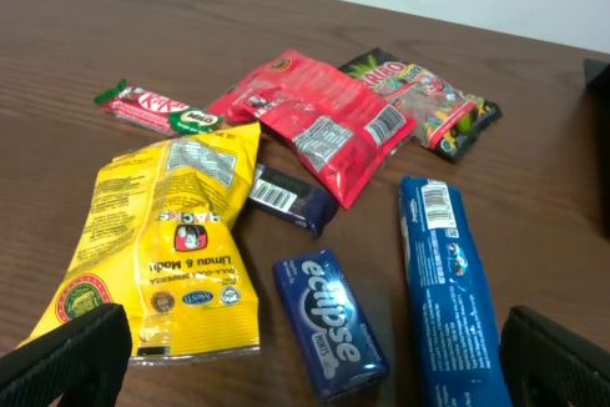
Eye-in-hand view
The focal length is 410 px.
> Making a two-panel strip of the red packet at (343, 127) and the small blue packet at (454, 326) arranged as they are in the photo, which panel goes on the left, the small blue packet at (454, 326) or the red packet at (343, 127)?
the red packet
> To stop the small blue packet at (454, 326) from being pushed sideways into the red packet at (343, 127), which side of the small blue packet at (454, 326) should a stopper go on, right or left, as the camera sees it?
left
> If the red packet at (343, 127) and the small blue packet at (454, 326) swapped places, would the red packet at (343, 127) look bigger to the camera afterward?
yes
